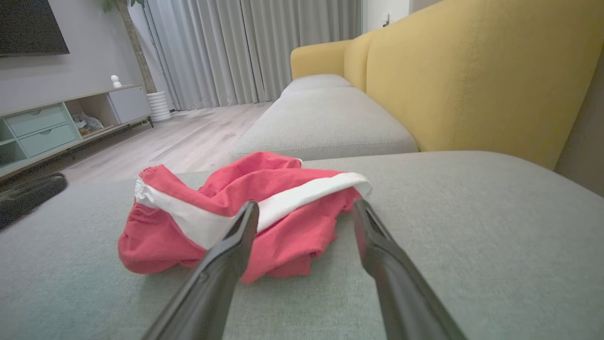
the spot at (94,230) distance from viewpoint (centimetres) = 31
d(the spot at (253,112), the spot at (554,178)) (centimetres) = 298
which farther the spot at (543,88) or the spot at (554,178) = spot at (543,88)
